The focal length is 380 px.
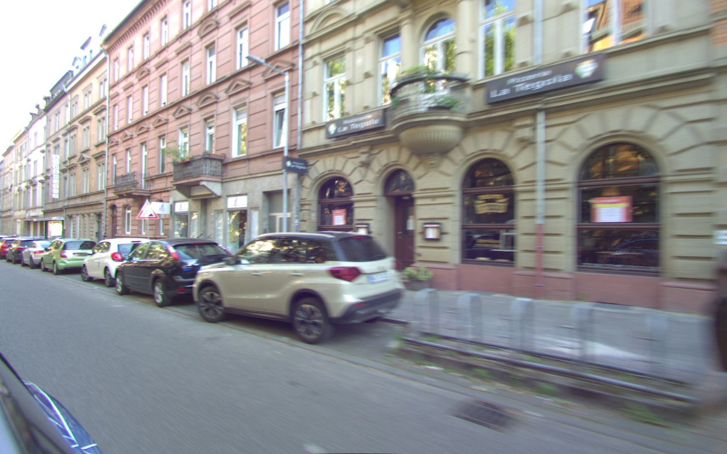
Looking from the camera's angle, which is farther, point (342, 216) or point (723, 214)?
point (342, 216)

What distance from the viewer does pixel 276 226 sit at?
14.9 m

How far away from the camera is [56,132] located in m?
39.4

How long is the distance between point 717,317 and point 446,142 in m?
6.01

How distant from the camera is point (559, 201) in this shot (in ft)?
26.5

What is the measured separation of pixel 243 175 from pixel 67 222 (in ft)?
95.8

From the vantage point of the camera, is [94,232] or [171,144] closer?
[171,144]

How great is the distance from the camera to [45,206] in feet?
136

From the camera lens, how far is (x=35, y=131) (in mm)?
45913

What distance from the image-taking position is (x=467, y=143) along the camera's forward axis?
30.9 feet

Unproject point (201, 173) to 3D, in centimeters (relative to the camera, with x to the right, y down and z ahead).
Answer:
(-686, -223, 1658)

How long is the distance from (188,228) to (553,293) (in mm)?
19240

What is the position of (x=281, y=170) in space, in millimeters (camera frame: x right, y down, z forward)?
(-2529, -1775, 12586)

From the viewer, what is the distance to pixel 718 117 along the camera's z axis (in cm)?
650

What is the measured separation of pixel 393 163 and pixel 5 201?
78.0 meters

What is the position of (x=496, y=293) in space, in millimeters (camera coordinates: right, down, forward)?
(3309, 1576, 9040)

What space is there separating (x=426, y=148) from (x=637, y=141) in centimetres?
439

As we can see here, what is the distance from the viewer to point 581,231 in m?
8.24

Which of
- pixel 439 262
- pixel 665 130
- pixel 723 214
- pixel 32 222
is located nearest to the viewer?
pixel 723 214

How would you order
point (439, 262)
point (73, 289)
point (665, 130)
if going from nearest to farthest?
point (665, 130) < point (439, 262) < point (73, 289)

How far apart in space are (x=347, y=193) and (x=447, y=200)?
432cm

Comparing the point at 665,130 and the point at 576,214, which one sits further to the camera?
the point at 576,214

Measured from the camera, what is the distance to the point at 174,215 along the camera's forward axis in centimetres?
2034
